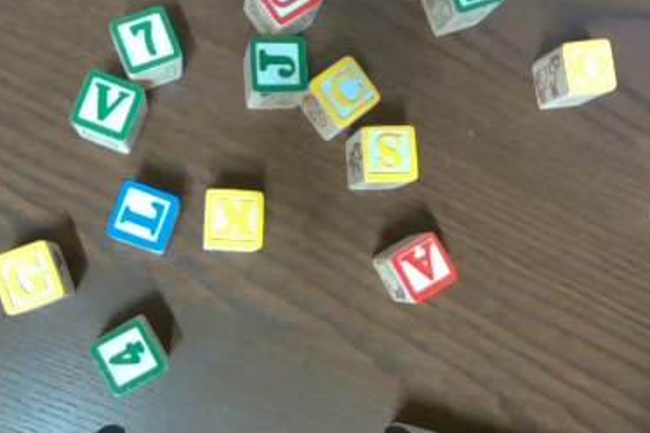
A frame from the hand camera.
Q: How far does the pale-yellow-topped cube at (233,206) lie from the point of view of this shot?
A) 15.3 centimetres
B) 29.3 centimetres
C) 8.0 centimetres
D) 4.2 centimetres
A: B) 29.3 centimetres
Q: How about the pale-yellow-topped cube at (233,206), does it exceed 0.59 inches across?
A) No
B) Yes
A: B) Yes
